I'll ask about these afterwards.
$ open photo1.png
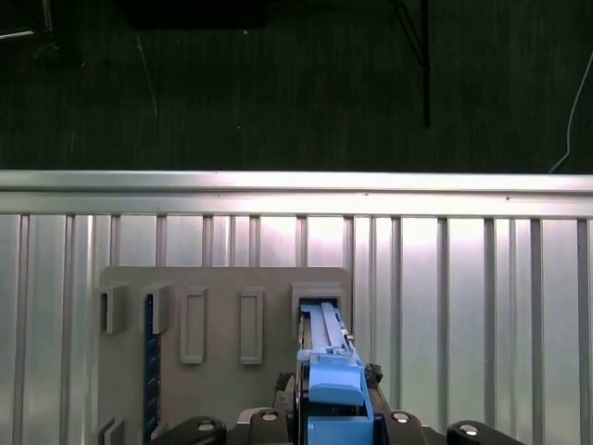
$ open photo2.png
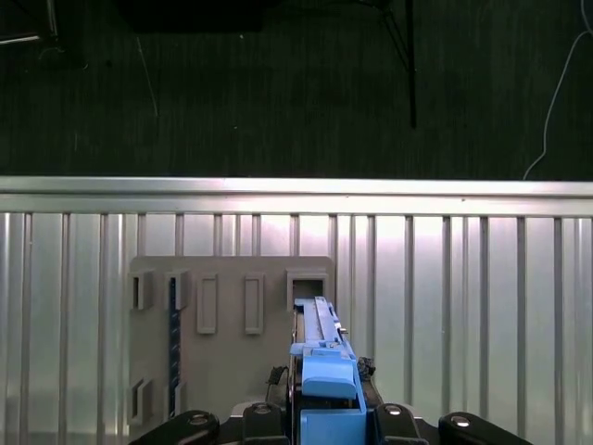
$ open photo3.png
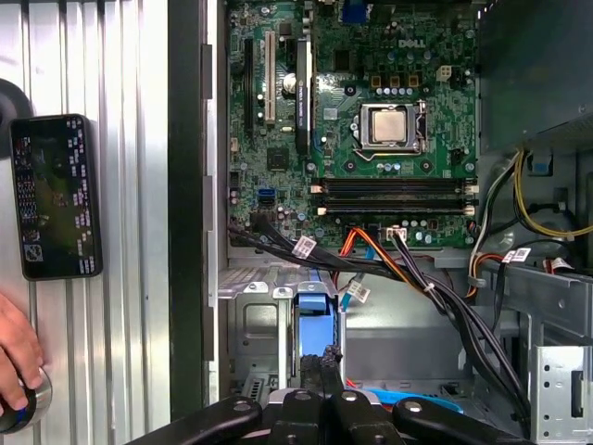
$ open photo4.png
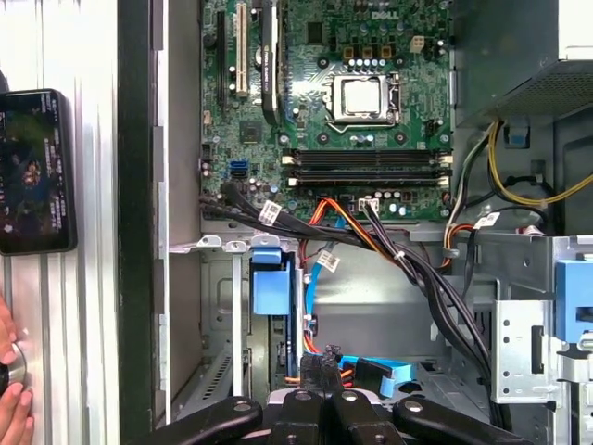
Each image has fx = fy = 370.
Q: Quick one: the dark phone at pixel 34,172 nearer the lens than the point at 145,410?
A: No.
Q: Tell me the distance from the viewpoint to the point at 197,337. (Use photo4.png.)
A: 351 mm or so.
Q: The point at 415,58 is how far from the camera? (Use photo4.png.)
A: It's about 358 mm away.
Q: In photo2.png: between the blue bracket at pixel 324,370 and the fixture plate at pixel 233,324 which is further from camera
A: The fixture plate is farther.
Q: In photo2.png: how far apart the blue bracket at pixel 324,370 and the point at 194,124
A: My estimate is 1155 mm.
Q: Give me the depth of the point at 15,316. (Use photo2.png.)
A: 371 mm or so.
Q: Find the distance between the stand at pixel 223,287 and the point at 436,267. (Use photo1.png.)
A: Somewhere around 176 mm.
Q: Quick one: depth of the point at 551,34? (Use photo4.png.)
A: I'd estimate 222 mm.
